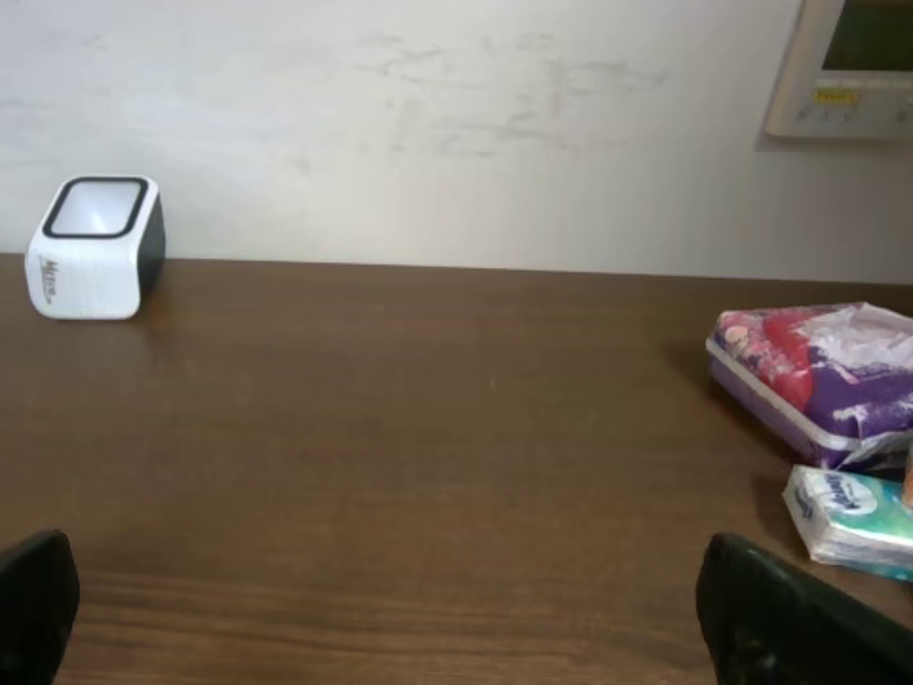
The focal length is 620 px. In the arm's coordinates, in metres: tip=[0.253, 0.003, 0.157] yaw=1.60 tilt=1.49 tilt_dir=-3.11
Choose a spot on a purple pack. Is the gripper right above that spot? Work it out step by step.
Purple pack: pixel (837, 370)
Where the gripper would land: below the picture
Offset right in the picture ≈ 0.266 m
Offset up in the picture ≈ 0.238 m
Picture right, in the arm's axes = (cos(yaw), sin(yaw)) = (cos(1.60), sin(1.60)) = (-0.029, 1.000)
Picture up, in the arm's axes = (-sin(yaw), cos(yaw)) = (-1.000, -0.029)
Move = offset right × picture right + offset up × picture up = 0.266 × (-0.029, 1.000) + 0.238 × (-1.000, -0.029) = (-0.246, 0.259) m
Target = tip + move = (0.253, 0.003) + (-0.246, 0.259) = (0.007, 0.262) m
Distance to move = √((-0.246)² + 0.259²) = 0.357 m
Lined up (within 0.02 m)? 0.357 ≥ 0.02, so no
